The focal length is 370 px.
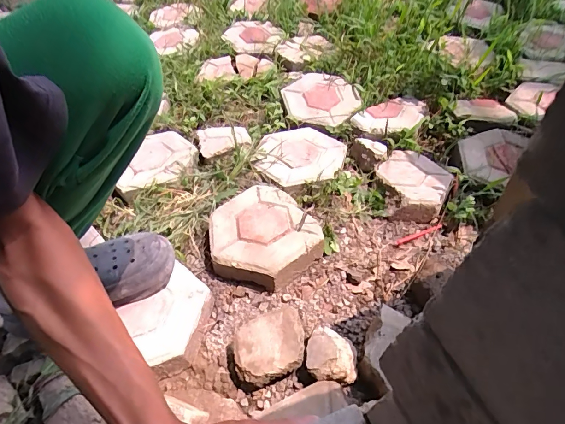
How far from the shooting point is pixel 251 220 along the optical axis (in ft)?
2.193

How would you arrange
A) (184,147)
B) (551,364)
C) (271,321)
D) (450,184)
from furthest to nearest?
(184,147) → (450,184) → (271,321) → (551,364)

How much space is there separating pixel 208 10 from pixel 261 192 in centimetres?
86.7

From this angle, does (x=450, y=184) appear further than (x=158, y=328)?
Yes

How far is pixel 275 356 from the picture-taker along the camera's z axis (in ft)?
1.661

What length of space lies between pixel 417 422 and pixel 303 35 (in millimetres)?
1195

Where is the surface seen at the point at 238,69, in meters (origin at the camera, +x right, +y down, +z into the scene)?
(-0.128, -0.412, 1.062)

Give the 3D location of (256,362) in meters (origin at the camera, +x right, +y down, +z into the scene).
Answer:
(-0.037, 0.208, 0.504)

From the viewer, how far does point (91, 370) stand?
310 millimetres

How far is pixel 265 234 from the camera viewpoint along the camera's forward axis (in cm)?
63.7

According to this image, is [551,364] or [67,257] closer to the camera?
[551,364]

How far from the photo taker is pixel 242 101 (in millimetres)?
1007

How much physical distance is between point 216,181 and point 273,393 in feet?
1.474

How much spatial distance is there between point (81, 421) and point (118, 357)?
0.894 ft

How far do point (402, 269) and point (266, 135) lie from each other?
0.435 meters

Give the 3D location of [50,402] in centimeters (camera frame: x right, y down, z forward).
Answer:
(-32.2, 26.4, 50.9)

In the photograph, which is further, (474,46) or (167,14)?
(167,14)

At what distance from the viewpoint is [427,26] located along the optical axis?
1.024 metres

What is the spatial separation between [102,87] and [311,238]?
1.311ft

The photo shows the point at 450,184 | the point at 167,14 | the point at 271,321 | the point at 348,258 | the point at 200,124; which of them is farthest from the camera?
the point at 167,14

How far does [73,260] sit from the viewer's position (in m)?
0.337

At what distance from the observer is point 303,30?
47.71 inches

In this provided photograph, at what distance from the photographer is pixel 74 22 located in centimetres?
30.1
